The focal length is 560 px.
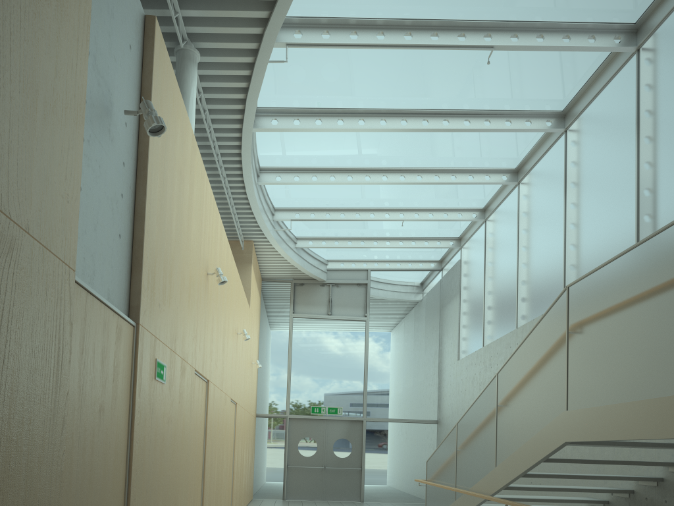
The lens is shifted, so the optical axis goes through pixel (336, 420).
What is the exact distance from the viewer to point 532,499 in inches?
254

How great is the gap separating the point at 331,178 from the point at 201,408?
566 cm

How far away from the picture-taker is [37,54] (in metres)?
2.11

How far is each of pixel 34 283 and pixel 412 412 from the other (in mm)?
12815

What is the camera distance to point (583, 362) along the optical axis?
4192 mm

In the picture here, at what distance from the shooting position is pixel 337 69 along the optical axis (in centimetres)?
684

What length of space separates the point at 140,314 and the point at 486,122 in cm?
679

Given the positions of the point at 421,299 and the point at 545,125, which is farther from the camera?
the point at 421,299

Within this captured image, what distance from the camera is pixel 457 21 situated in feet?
20.0

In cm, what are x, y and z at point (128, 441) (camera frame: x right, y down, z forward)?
(-131, 13, 353)

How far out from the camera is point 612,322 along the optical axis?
382 centimetres

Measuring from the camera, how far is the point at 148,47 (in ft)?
12.1

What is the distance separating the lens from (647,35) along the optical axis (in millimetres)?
6128

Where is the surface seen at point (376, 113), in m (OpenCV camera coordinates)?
(0.55, -4.29, 7.82)

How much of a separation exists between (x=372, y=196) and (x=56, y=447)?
9472 millimetres

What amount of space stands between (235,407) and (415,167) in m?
5.11

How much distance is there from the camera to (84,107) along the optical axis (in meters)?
2.57

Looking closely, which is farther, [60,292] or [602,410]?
[602,410]

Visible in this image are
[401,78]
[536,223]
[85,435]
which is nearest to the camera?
[85,435]

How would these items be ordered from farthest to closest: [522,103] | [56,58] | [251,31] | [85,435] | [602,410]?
1. [522,103]
2. [251,31]
3. [602,410]
4. [85,435]
5. [56,58]

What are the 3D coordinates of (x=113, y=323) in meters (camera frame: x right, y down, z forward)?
(-1.27, -0.55, 3.18)

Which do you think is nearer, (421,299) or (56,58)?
(56,58)

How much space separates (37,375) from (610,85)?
764cm
